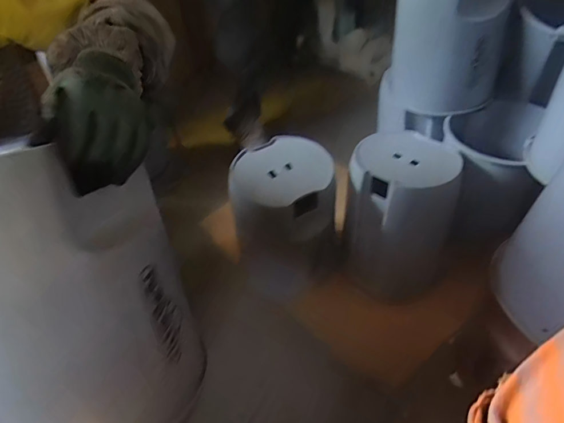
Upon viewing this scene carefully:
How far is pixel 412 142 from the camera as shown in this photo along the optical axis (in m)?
0.921

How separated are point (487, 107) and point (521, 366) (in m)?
0.911

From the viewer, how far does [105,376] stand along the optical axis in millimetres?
434

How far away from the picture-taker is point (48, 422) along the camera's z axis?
0.418m

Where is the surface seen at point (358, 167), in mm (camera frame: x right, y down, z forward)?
(165, -95, 873)

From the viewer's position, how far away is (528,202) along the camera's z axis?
89.7 cm

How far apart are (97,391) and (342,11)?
73.84 inches

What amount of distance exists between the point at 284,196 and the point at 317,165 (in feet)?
0.357

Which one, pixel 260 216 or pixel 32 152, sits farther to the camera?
pixel 260 216

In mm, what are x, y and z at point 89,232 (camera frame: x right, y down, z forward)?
(-181, 20, 384)

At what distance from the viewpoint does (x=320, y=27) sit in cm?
216.6

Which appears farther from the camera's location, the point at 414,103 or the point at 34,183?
the point at 414,103

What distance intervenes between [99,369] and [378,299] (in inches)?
26.73

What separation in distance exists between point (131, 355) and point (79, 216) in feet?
0.541

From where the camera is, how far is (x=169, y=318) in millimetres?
455

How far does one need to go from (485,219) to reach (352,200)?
0.309 m

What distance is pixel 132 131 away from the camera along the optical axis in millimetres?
405

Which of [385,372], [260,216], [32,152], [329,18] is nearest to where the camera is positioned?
[32,152]

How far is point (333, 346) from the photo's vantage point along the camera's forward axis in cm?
99.3

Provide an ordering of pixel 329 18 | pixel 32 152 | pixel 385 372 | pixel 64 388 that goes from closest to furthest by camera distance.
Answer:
pixel 32 152 → pixel 64 388 → pixel 385 372 → pixel 329 18

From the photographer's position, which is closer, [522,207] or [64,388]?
[64,388]

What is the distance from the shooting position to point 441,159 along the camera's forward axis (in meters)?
0.871

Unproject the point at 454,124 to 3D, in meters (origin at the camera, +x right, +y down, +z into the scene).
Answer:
(0.439, -0.222, 1.036)
